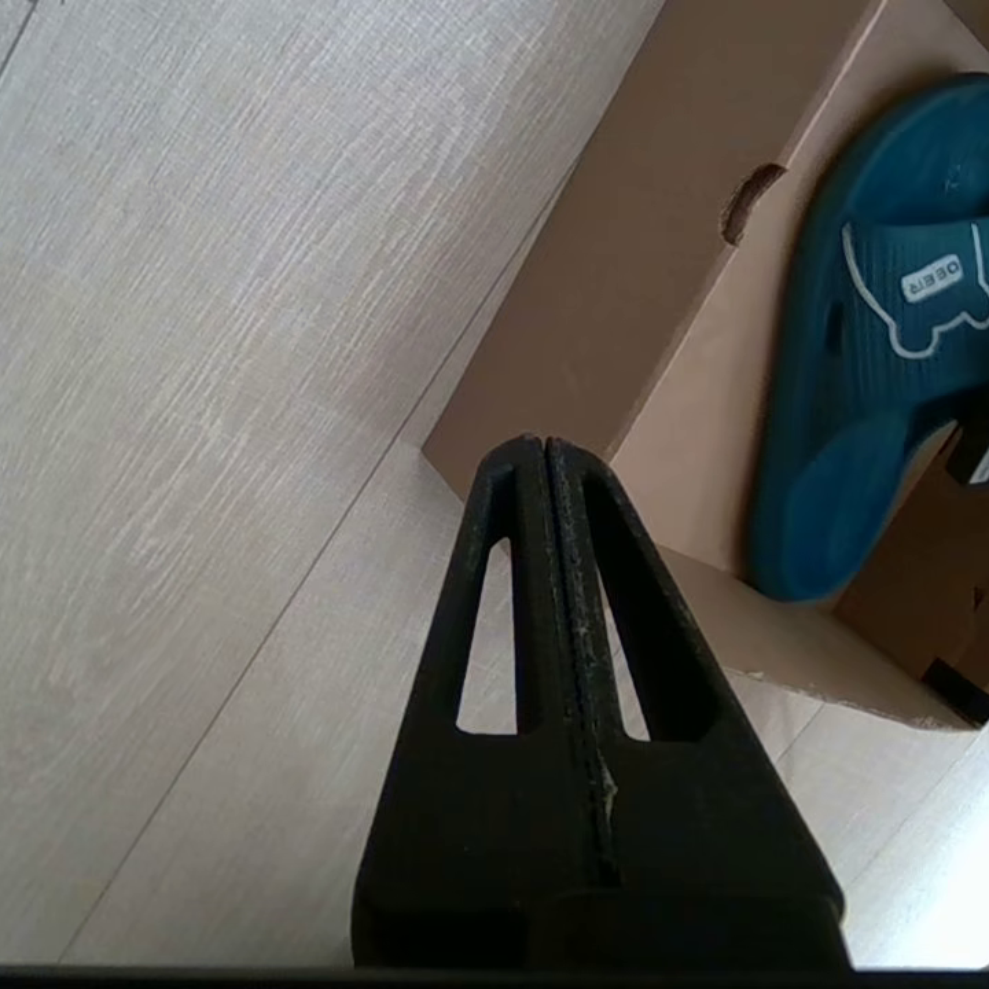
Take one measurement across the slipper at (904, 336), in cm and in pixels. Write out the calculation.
Real size ≈ 24.4 cm
Edge pixels: (871, 548), (945, 82)
Apparent size = √((945 − 871)² + (548 − 82)²) = 472 px
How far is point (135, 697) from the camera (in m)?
0.392
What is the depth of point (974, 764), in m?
0.712
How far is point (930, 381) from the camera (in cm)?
42.9
